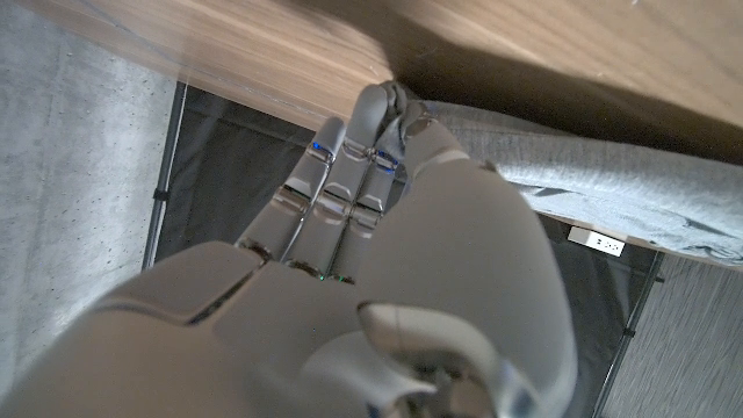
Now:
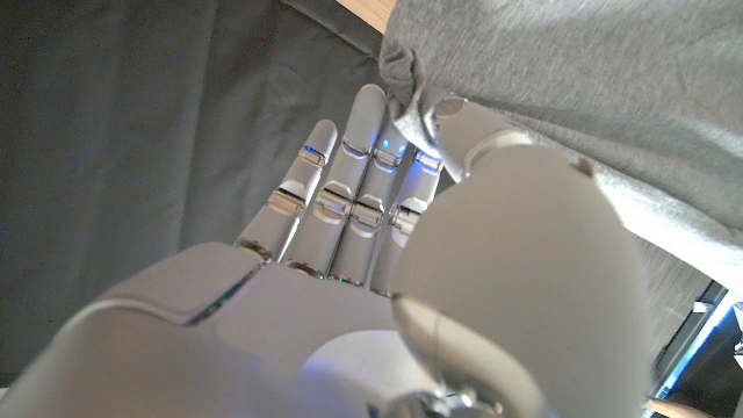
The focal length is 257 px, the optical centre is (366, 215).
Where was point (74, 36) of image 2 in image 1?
[247, 203]
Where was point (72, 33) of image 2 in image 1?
[247, 202]
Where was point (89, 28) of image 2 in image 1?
[255, 198]
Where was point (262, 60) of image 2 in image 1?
hidden
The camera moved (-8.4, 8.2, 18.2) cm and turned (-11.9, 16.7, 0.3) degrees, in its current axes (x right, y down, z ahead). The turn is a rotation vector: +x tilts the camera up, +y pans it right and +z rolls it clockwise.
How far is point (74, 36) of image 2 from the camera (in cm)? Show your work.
Same point in image 1: (247, 203)
Lens distortion: small, but non-square pixels can throw off triangulation
Depth ≈ 37.7 cm
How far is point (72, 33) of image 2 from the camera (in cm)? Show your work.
Same point in image 1: (247, 202)
Lens distortion: small, but non-square pixels can throw off triangulation
Depth ≈ 37.5 cm
